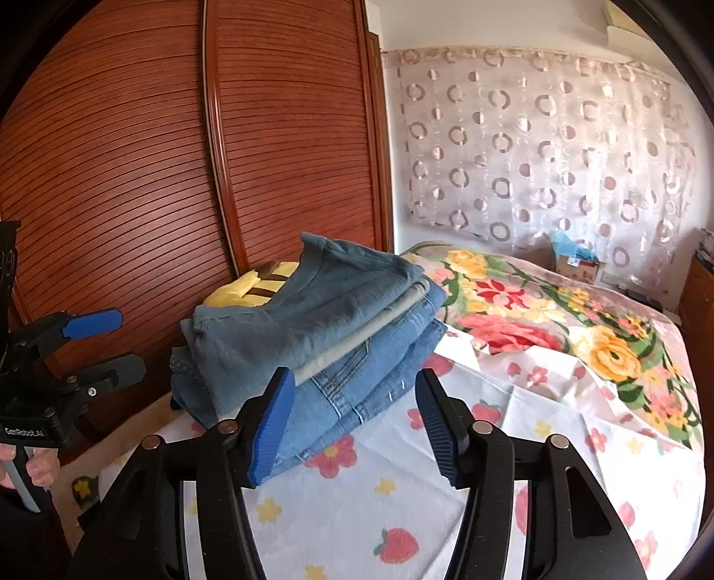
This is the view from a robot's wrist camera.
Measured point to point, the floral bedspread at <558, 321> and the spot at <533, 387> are 41.7 cm apart.
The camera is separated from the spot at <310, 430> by 27.6 cm.
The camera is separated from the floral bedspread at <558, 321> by 79.5 cm.
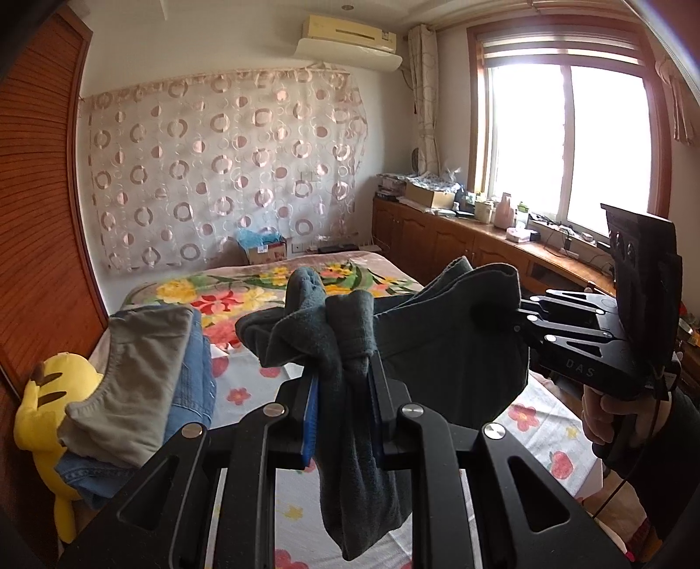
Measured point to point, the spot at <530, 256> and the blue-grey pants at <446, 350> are 133.6 cm apart.
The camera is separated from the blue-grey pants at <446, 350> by 15.4 cm.
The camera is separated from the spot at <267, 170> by 179.9 cm.
